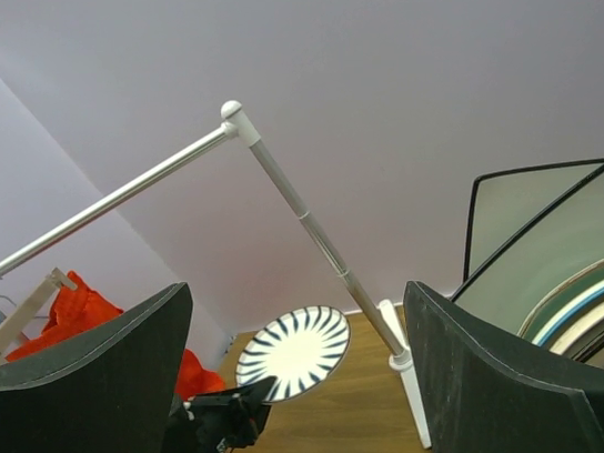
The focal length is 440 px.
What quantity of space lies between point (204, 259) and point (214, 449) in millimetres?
613

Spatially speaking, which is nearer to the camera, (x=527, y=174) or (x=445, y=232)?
(x=527, y=174)

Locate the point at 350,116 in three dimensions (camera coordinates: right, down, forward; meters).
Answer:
(0.085, -0.194, 0.768)

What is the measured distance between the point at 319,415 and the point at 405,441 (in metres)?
0.197

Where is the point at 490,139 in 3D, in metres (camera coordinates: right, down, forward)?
(0.310, -0.144, 0.712)

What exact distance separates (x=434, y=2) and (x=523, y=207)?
0.414 meters

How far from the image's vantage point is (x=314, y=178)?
86.7 centimetres

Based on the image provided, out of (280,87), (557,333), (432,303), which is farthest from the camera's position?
(280,87)

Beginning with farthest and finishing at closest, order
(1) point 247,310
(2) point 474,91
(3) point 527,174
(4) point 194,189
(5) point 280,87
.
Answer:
(1) point 247,310 > (4) point 194,189 > (5) point 280,87 > (2) point 474,91 > (3) point 527,174

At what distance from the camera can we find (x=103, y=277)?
100.8 centimetres

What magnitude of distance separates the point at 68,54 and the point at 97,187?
319 mm

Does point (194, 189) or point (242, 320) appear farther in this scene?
point (242, 320)

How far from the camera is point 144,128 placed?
3.049 ft

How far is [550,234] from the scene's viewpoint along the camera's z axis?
0.313 m

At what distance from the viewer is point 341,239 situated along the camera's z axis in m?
0.935

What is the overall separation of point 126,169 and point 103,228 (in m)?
0.152

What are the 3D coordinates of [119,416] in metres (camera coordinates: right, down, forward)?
(-0.040, 0.042, 0.096)

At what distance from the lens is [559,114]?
0.656 meters

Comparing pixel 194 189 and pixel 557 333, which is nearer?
pixel 557 333

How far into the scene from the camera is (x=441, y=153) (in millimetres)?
753

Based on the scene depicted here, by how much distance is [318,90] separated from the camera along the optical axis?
759mm

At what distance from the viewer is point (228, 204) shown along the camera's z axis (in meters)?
0.981

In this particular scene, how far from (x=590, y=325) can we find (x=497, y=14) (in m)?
0.510
